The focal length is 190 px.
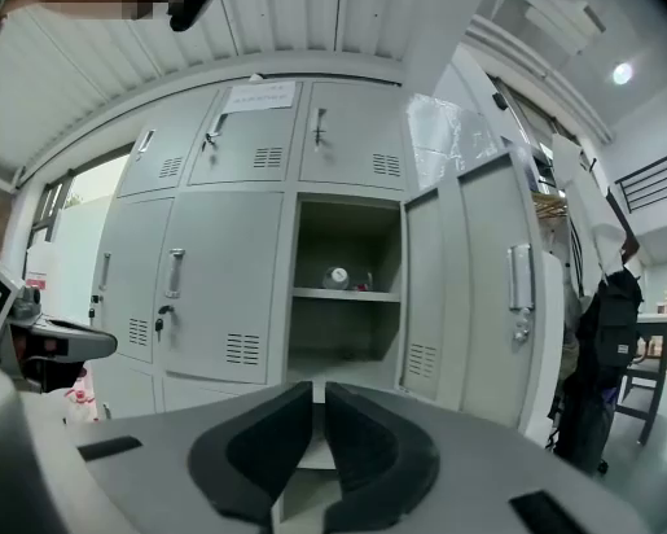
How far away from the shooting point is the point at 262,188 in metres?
0.424

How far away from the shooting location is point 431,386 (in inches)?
12.01

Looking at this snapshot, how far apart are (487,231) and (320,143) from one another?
422 millimetres

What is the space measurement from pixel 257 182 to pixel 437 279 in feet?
1.445

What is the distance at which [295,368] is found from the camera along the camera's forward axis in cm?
47.1

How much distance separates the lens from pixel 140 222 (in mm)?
383

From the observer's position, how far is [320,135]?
469mm

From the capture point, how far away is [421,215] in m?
0.405

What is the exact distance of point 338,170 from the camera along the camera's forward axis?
44.9 centimetres

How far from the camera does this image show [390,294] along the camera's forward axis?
45.6 cm

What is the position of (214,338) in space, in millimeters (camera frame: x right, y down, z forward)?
(-244, 145, 343)

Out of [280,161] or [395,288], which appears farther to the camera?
[395,288]

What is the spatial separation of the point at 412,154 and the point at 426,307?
0.400m

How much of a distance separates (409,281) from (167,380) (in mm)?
599

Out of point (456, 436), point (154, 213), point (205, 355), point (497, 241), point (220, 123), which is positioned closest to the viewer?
point (456, 436)

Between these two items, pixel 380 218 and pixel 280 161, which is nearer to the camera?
pixel 280 161

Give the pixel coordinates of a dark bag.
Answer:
[608,329]

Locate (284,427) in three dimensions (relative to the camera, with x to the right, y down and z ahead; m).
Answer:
(-0.020, 0.068, 0.067)
